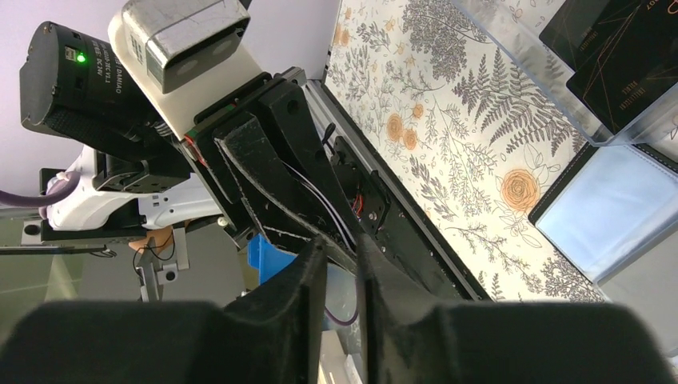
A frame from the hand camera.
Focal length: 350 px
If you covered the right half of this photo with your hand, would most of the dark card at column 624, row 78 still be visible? no
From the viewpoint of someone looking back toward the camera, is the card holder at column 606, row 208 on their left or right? left
